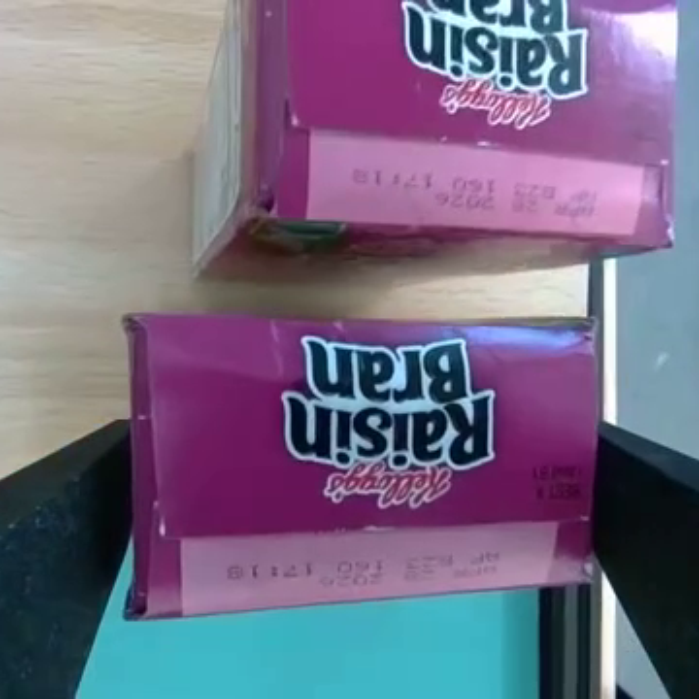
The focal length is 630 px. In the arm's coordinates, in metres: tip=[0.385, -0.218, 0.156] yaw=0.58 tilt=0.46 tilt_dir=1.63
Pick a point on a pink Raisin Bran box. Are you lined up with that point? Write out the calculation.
Pink Raisin Bran box: pixel (360, 463)
Going straight down, the gripper lands at: (374, 457)
Gap right in the image ≈ -0.009 m
Gap up in the image ≈ 0.002 m
Image right, in the arm's axes = (cos(yaw), sin(yaw)) = (cos(0.58), sin(0.58)) = (0.836, 0.548)
Image up, in the arm's axes = (-sin(yaw), cos(yaw)) = (-0.548, 0.836)
Move = gap right × image right + gap up × image up = -0.009 × (0.836, 0.548) + 0.002 × (-0.548, 0.836) = (-0.009, -0.003) m
Target = tip + move = (0.385, -0.218) + (-0.009, -0.003) = (0.376, -0.221) m
Length of the move = √((-0.009)² + (-0.003)²) = 0.009 m
Lined up (within 0.02 m)? 0.009 < 0.02, so yes
